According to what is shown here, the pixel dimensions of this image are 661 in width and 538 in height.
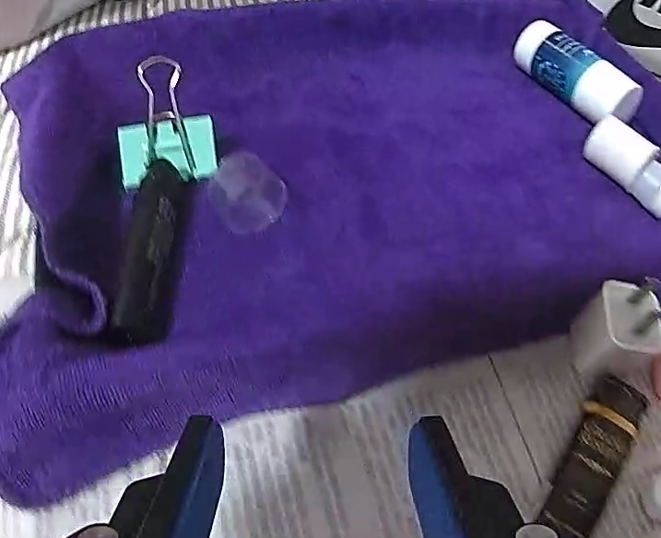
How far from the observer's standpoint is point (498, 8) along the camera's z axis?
0.321m

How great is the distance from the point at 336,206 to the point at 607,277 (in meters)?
0.112

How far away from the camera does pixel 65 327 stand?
0.157 m

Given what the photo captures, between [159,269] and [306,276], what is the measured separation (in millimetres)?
55

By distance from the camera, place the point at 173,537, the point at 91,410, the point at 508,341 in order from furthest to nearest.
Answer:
the point at 508,341 → the point at 91,410 → the point at 173,537

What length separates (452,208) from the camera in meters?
0.241

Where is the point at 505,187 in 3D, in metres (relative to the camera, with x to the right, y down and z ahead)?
(0.082, -0.038, 0.254)

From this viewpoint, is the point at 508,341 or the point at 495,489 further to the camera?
the point at 508,341

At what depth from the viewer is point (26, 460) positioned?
143mm

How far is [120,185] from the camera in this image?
230mm

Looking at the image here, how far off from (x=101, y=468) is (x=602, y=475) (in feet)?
0.530

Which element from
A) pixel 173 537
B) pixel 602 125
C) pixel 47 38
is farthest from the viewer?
pixel 47 38

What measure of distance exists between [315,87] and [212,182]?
0.322ft

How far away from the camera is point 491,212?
24.2 centimetres

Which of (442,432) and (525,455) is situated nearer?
(442,432)

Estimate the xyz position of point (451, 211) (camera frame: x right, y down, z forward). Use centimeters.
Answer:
(5.2, -2.5, 24.0)

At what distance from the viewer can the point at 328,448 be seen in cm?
17.5

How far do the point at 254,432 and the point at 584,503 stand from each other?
110 mm

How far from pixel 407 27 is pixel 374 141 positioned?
97 millimetres

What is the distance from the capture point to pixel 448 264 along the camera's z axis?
22.1cm

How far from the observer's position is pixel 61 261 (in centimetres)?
17.2

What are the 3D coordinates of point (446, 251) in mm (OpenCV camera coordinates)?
(47, -7, 226)

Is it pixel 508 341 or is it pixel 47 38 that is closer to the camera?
pixel 508 341
